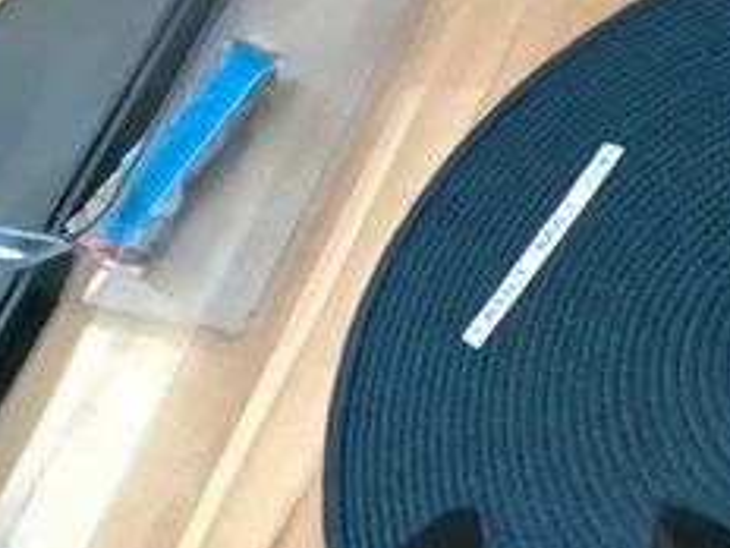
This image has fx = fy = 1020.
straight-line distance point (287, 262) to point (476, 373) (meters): 0.12
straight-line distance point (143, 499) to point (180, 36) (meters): 0.27
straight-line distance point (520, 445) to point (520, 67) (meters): 0.18
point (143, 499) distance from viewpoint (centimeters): 42
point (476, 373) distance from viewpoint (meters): 0.37
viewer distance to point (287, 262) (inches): 18
